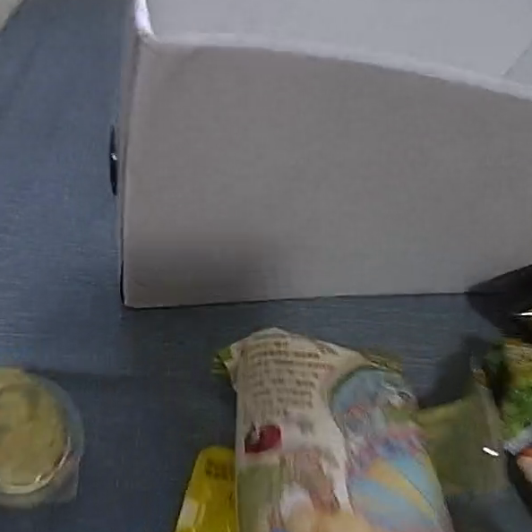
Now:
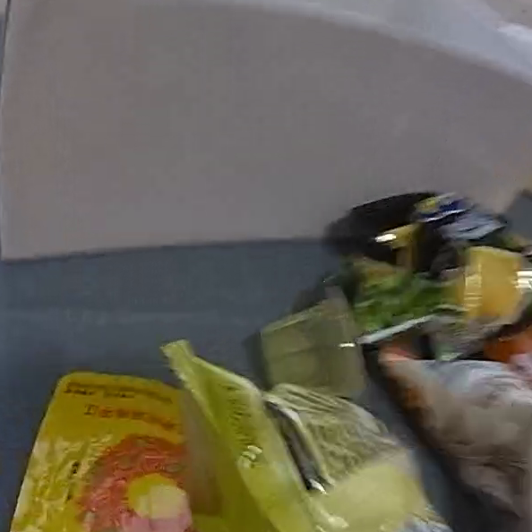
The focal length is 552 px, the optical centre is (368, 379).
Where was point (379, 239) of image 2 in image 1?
[525, 314]
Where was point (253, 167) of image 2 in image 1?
[411, 232]
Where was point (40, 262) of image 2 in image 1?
[169, 311]
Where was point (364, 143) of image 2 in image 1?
[529, 214]
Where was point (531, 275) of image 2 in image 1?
out of view
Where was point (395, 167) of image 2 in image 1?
out of view
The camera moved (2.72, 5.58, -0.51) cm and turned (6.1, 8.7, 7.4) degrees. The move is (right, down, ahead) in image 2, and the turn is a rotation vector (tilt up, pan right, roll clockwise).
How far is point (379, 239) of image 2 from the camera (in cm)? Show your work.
In image 1: (525, 314)
Lens distortion: small
Without the rotation = (525, 314) rotated by (-6.1, -8.7, -7.4) degrees = (431, 360)
Parallax in y = 360 - 239 = 121 px
Pixels from centre = 360 - 379 = -19 px
Depth = (focal length × move down - pixels from centre × move ahead) / parallax = (552 × 5.58 - (-19) × (-0.51)) / 121 = (3080.16 - 9.69) / 121 = 3070.47 / 121 = 25.4 cm
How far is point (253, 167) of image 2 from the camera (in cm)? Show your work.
In image 1: (411, 232)
Lens distortion: too large to triangulate
Depth ≈ 21.8 cm
